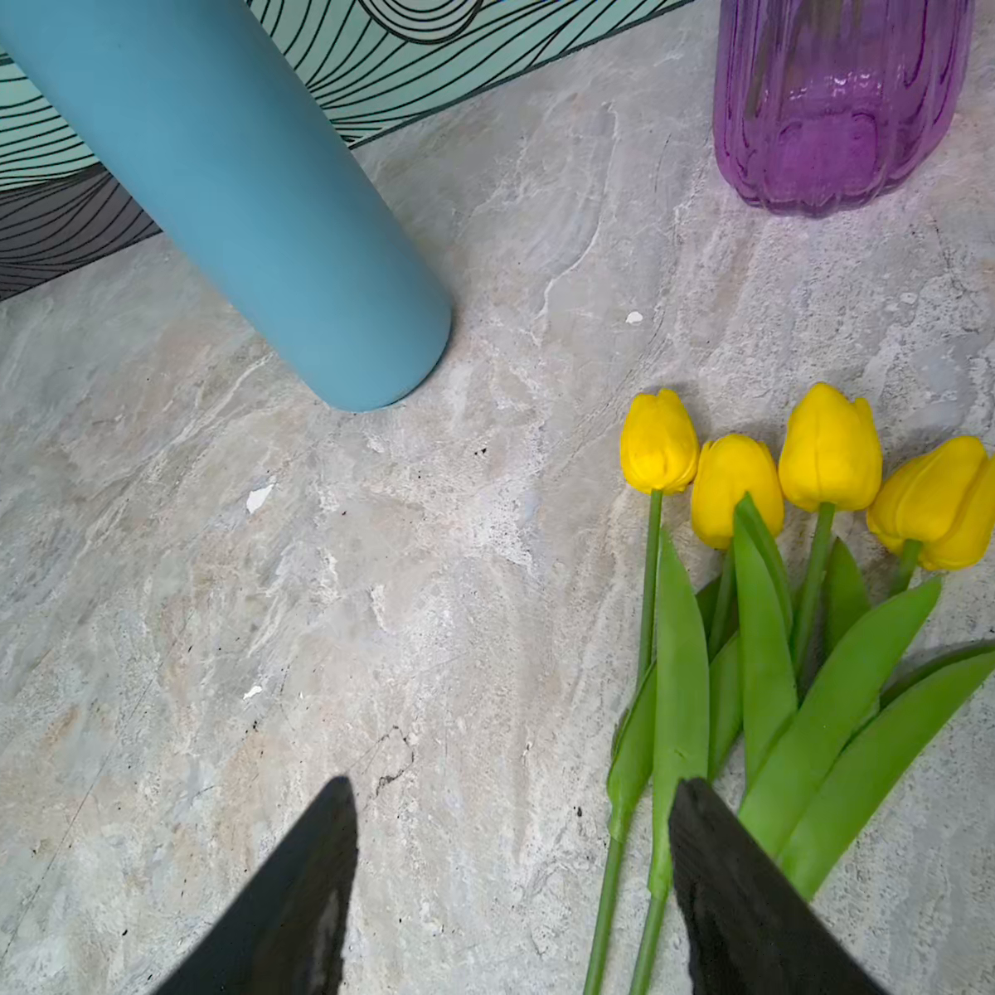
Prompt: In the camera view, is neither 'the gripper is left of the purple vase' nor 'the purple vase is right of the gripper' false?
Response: Yes

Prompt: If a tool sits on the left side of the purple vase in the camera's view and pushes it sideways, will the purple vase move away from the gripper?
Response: Yes

